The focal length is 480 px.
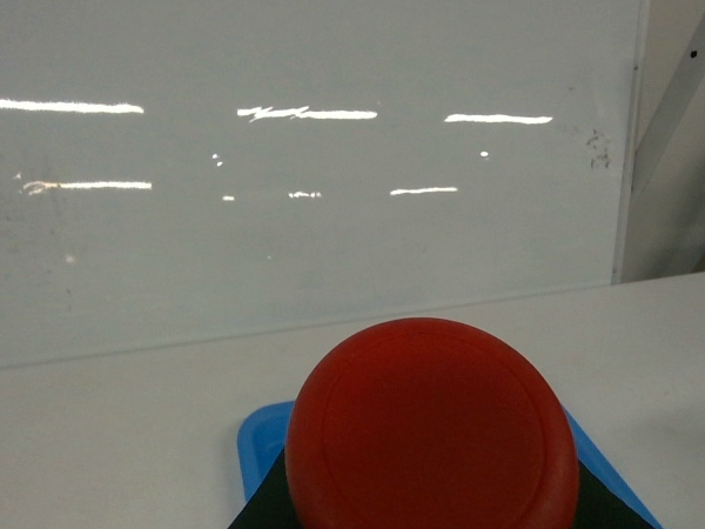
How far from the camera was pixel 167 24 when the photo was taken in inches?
18.76

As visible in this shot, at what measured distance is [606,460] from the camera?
44.0 cm

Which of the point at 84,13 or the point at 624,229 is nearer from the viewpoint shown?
the point at 84,13

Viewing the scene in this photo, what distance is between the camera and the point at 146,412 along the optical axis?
46.7cm

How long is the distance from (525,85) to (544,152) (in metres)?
0.10

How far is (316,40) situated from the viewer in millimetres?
528

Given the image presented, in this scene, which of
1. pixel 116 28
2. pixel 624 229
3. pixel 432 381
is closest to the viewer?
pixel 432 381

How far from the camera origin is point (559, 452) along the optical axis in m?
0.06

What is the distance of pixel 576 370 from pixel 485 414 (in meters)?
0.60

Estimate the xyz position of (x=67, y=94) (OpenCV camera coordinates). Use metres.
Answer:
(-0.272, -0.163, 0.466)

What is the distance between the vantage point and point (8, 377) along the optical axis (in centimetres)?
48.1

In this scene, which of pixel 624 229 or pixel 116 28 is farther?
pixel 624 229

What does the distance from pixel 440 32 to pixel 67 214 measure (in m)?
0.47

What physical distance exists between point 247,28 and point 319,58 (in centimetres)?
8.0

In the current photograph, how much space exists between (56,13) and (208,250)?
25.8 centimetres

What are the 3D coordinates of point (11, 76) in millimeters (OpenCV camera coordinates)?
(-312, -172, 448)

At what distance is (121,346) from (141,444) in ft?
0.47

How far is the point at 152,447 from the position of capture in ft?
1.43

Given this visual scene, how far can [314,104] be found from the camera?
546 mm

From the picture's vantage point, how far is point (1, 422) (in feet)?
1.45

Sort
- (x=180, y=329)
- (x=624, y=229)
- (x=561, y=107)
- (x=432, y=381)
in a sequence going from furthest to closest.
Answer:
(x=624, y=229), (x=561, y=107), (x=180, y=329), (x=432, y=381)

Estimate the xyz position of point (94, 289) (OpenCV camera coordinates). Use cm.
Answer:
(-27.8, 2.8, 51.8)

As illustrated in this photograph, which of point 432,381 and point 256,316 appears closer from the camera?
point 432,381
